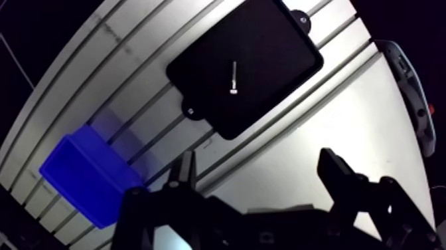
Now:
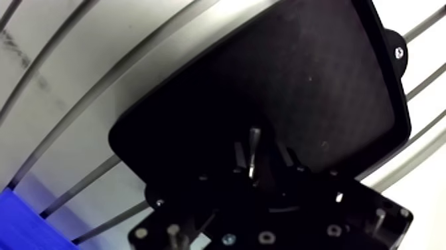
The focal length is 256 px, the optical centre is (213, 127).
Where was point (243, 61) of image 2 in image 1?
[226, 33]
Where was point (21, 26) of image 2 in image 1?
[117, 21]
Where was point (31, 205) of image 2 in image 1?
[102, 134]
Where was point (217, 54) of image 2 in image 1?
[214, 30]
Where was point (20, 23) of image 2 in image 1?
[116, 20]
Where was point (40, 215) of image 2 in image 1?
[107, 142]
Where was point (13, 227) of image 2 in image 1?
[91, 143]
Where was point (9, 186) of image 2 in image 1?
[87, 123]
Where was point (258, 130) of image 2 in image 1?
[236, 63]
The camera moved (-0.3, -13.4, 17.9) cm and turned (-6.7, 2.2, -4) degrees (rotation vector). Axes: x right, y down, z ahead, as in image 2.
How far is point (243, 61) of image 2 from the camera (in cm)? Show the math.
Same point in image 1: (226, 33)
Lens distortion: too large to triangulate
Depth ~ 15.5 cm
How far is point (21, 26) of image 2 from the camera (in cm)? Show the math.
Same point in image 1: (117, 21)
Lens distortion: too large to triangulate
Depth ~ 14.0 cm
